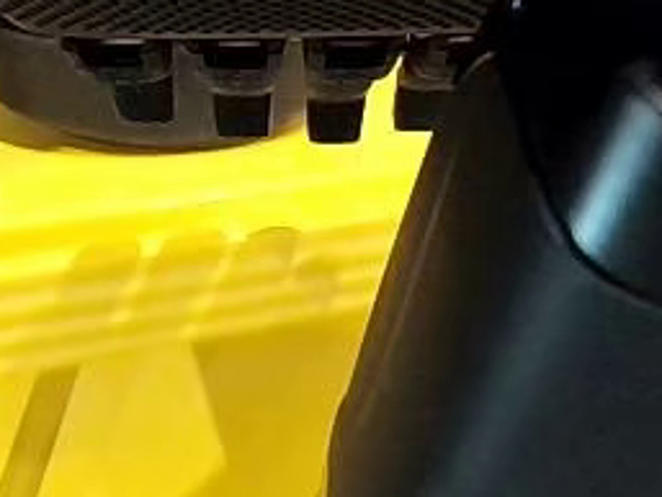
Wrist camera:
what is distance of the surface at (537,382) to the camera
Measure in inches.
2.7in
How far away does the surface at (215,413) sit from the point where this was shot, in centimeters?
62.8cm
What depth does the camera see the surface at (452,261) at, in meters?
0.075m
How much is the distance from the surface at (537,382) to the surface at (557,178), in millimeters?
18mm
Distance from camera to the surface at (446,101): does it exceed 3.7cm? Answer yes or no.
yes
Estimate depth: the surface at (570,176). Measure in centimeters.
6.4cm
